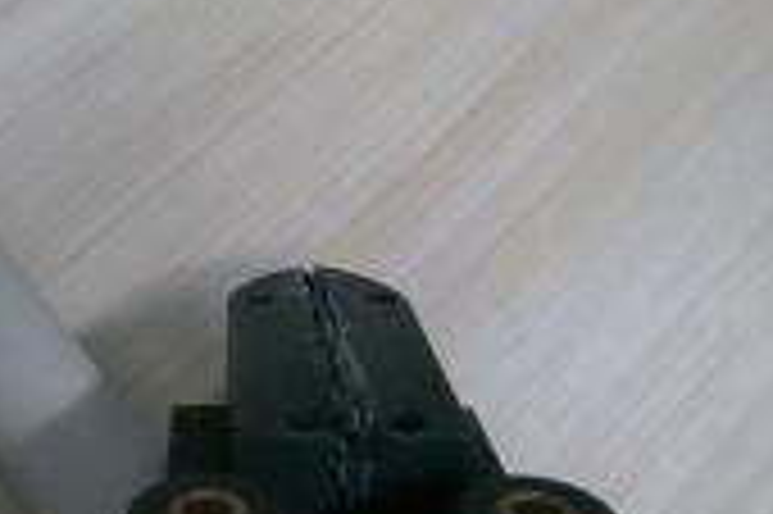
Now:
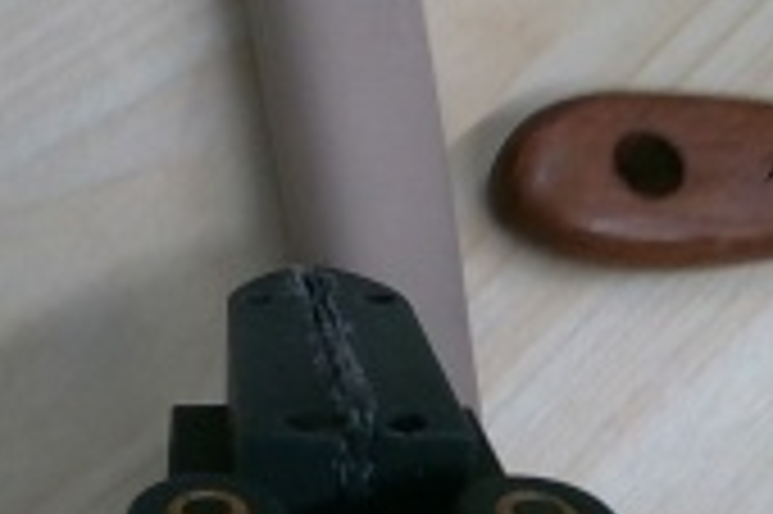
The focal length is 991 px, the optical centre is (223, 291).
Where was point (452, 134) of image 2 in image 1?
out of view
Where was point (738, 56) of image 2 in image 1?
out of view
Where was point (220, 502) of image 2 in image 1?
on the gripper
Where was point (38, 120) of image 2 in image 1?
out of view
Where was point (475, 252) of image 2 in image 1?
out of view
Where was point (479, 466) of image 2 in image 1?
on the gripper
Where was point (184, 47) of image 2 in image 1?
out of view
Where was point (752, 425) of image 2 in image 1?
out of view
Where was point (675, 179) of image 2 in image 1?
out of view
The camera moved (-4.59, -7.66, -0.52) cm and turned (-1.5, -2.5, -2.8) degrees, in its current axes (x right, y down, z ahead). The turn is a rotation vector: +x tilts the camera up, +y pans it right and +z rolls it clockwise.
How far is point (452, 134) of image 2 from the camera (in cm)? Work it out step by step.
Same point in image 1: out of view, so can't triangulate
Estimated depth ≈ 13.5 cm
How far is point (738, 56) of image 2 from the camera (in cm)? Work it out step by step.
Same point in image 1: out of view, so can't triangulate
Estimated depth ≈ 14.6 cm
